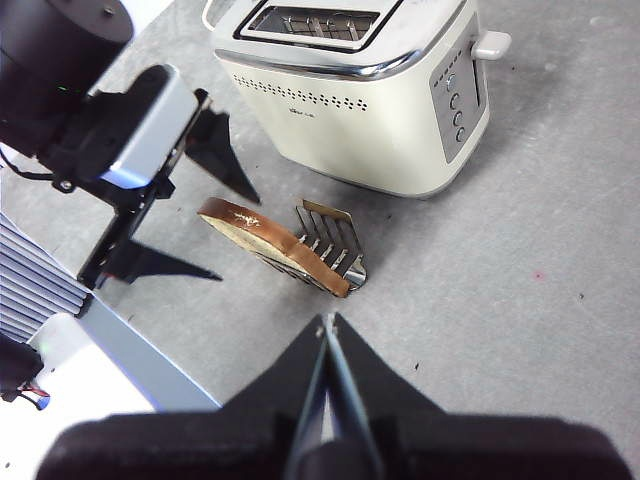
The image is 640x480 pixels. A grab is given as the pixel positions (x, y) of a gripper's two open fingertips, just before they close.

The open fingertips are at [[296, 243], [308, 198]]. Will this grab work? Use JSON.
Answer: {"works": false, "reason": "slips"}

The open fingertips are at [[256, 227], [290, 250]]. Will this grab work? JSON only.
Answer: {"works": false, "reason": "finger_hits_object"}

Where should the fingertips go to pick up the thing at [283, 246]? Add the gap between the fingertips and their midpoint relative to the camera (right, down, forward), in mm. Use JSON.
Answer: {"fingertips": [[244, 255], [263, 213]], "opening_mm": 41, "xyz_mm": [-60, -4, 368]}

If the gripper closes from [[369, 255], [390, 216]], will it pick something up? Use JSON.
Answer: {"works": false, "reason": "misses"}

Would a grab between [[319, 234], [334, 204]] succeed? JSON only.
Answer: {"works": true}

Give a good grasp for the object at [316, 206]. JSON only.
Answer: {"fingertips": [[315, 240], [340, 199]]}

